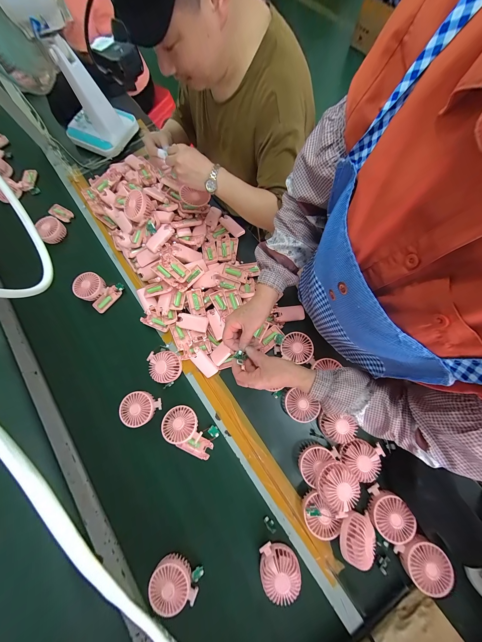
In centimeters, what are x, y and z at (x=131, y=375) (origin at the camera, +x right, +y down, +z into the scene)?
(-40.8, 20.2, 77.6)

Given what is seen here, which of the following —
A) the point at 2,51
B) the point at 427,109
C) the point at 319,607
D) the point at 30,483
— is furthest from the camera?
the point at 2,51

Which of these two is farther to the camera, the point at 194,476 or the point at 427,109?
the point at 194,476

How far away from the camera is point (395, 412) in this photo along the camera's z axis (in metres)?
0.301

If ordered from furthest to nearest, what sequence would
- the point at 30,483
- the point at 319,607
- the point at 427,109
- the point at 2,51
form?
the point at 2,51 → the point at 319,607 → the point at 427,109 → the point at 30,483

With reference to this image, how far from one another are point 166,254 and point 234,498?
71.5 cm

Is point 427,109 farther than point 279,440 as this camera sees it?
No

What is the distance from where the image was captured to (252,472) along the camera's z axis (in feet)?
1.735

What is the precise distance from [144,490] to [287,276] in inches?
28.67

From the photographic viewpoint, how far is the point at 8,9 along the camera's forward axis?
0.528 meters

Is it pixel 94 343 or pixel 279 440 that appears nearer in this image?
pixel 279 440

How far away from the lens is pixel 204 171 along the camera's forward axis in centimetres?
50.0

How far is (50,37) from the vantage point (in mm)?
601

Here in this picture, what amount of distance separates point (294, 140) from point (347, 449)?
73.3cm

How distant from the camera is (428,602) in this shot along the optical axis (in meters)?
0.435

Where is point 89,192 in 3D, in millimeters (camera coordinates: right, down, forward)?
(-584, -497, 808)

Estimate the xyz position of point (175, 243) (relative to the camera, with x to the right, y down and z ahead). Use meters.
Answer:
(-0.196, -0.233, 0.626)

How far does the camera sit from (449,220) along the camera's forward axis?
158 mm

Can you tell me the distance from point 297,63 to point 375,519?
100.4 centimetres

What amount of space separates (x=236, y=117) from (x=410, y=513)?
0.999 m

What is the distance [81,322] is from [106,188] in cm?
49.2

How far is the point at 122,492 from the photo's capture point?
60.7 centimetres

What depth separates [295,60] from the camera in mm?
429
